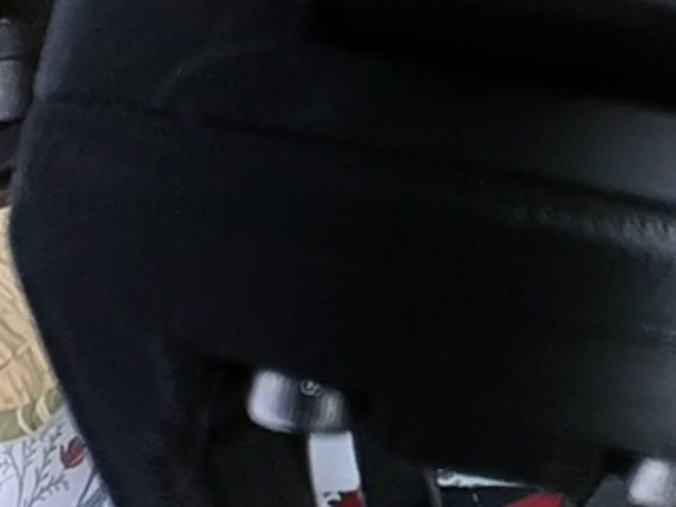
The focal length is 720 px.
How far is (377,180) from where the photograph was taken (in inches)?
1.34

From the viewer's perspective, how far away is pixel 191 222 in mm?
37

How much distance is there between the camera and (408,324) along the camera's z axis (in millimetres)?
35

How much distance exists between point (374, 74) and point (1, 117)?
0.188 ft

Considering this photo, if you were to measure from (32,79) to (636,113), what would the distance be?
0.07m

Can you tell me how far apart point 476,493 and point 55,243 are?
16.1 cm

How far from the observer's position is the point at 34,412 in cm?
19.8

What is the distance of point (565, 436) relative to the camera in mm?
34

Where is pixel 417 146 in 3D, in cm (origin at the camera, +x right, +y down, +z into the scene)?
(0.4, -0.5, 3.3)

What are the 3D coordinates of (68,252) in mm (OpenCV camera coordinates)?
(-16, 0, 40)

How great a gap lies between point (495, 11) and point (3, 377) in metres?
0.24

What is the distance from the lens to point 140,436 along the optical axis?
0.142 ft

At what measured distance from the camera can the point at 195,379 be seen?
0.04 meters

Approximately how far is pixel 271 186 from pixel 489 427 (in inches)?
0.65

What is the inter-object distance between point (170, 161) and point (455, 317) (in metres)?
0.02

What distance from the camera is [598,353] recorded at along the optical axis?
0.106 feet

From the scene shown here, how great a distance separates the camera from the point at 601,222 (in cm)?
3.1

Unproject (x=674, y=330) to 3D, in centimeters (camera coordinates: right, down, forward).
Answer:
(1.6, 0.4, 3.1)
